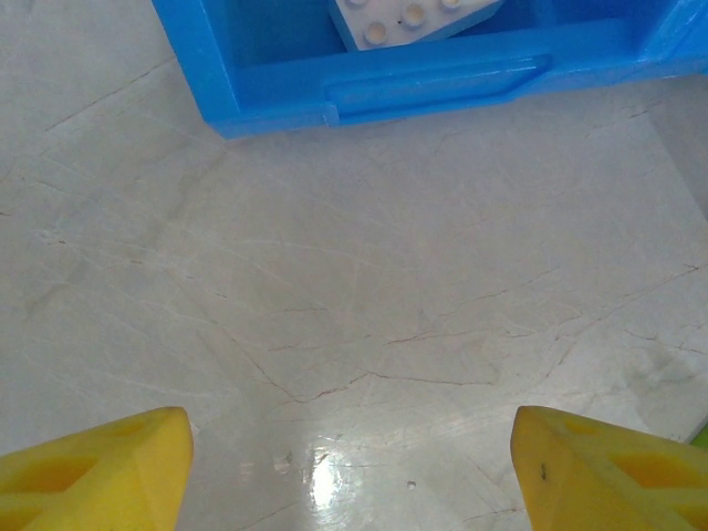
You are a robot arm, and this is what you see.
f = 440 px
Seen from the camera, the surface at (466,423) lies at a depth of 0.21 m.
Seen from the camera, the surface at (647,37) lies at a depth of 0.14 m.
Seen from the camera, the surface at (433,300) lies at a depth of 0.20 m.
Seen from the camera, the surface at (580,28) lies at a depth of 0.14 m.
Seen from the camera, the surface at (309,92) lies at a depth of 0.13 m.
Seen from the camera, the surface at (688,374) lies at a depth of 0.21 m.
